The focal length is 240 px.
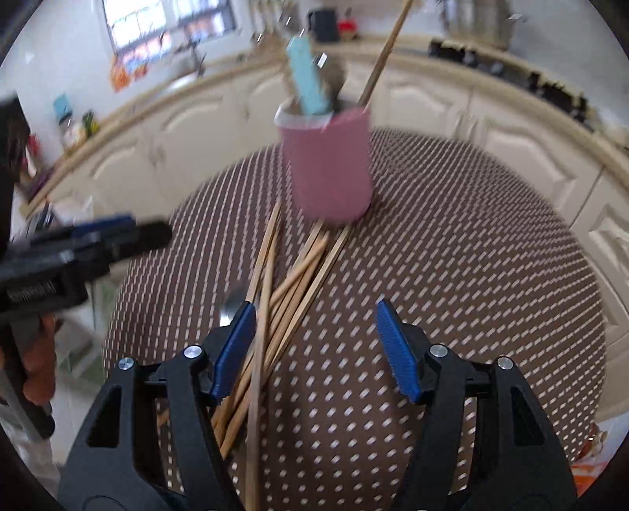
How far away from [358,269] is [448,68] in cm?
65.0

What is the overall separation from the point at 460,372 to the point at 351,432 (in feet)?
0.34

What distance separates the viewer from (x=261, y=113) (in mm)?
1004

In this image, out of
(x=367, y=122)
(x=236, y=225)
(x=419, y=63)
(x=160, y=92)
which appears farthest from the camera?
(x=160, y=92)

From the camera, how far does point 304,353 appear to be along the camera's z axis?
0.16 metres

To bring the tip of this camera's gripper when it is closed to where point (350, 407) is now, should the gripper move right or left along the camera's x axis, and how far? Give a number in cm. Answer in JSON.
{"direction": "right", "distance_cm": 2.1}

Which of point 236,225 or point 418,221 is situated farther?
point 236,225

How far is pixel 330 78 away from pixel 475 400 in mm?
296

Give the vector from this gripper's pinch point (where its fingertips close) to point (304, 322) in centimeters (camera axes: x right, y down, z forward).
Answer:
(-1.0, 2.4, 5.0)

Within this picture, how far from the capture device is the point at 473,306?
0.16m

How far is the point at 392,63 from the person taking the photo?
0.62 meters

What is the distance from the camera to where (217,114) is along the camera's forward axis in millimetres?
896

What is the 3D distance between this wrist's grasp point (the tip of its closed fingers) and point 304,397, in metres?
0.07

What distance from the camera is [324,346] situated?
164mm

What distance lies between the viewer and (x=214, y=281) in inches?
8.47

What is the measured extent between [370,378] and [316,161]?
0.547 feet

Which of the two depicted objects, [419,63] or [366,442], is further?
[419,63]

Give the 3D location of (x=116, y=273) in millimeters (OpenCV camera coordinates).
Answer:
(-1173, 181, 1059)

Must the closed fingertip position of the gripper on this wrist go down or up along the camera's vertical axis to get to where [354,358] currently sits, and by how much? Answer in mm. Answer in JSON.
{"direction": "down", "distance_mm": 45}

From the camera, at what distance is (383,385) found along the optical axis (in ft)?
0.46

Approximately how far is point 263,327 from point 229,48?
166.0 centimetres

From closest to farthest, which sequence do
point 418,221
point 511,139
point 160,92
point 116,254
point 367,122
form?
point 116,254 → point 367,122 → point 418,221 → point 511,139 → point 160,92

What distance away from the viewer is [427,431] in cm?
4.2

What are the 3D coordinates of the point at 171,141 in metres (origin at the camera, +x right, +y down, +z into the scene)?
(-0.629, -0.442, 0.852)

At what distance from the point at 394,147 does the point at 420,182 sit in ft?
0.28

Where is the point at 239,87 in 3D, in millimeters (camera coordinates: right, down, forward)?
(-335, -681, 864)

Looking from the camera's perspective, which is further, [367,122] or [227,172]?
[227,172]
